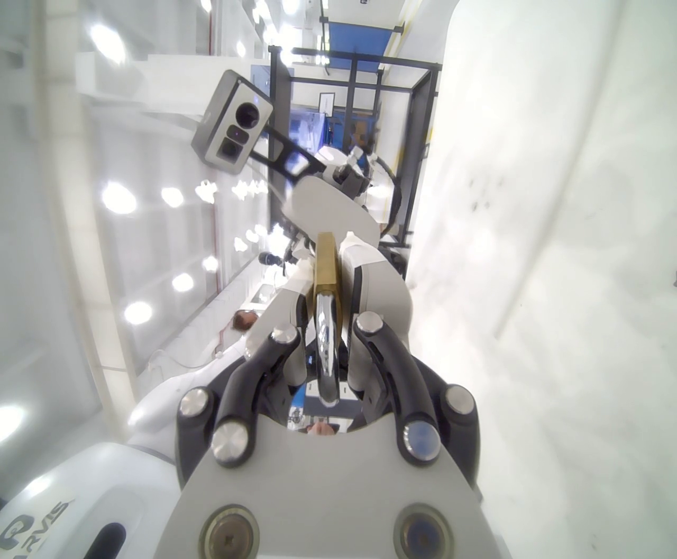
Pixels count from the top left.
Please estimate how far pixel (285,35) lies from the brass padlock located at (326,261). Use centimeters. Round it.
542 centimeters.

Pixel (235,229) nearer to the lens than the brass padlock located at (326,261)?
No.

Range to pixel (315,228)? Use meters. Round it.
0.20 meters.

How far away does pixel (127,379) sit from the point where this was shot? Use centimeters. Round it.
267 centimeters.

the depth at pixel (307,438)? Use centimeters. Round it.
6 centimeters.

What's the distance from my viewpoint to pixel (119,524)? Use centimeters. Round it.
20 centimeters.

